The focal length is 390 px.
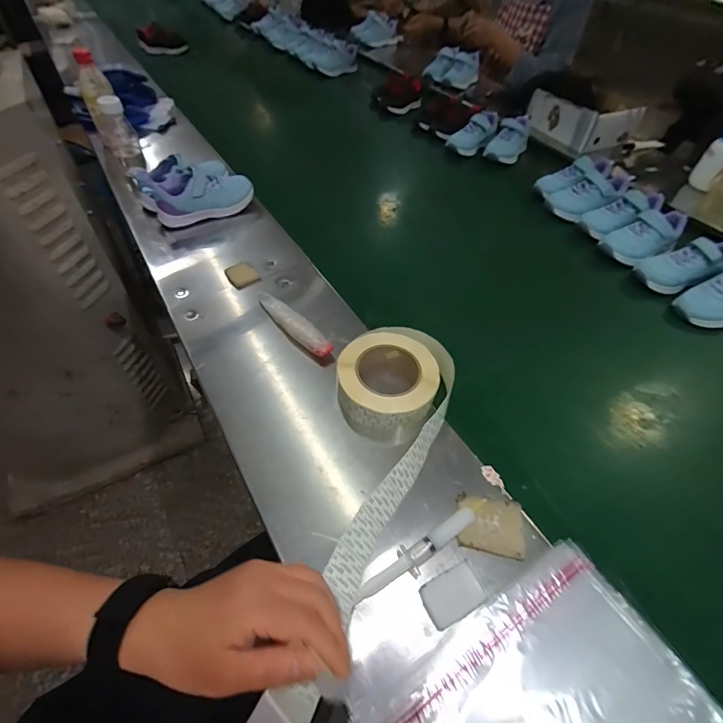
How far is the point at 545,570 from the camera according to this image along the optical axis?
1.236ft

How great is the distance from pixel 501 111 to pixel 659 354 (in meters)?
0.776

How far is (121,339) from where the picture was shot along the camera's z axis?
0.947 metres

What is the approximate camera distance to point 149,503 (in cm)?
112.2

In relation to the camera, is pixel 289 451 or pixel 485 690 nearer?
pixel 485 690

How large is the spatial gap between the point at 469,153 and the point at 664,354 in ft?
2.128

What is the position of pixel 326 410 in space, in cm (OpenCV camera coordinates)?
(-4.5, 6.2, 50.3)

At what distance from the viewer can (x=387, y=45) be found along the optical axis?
1459 millimetres

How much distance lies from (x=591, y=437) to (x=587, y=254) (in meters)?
0.359

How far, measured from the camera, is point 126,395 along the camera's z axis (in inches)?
41.91

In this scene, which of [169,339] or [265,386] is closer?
[265,386]

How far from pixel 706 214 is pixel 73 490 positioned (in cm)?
173.1

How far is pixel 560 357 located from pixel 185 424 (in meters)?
1.080

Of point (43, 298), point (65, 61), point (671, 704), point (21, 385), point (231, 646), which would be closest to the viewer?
point (231, 646)

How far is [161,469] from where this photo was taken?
118.5cm

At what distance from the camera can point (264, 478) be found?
430mm

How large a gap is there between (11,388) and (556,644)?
3.629ft

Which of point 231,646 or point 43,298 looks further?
point 43,298

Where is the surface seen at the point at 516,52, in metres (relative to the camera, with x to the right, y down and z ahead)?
(0.478, -0.956, 1.221)

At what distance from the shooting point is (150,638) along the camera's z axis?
0.242 meters

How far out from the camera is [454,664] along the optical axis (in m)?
0.331

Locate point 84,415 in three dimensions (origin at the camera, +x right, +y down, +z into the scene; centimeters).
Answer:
(-72.0, 14.0, 102.5)

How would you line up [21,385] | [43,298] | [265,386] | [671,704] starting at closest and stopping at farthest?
[671,704] → [265,386] → [43,298] → [21,385]
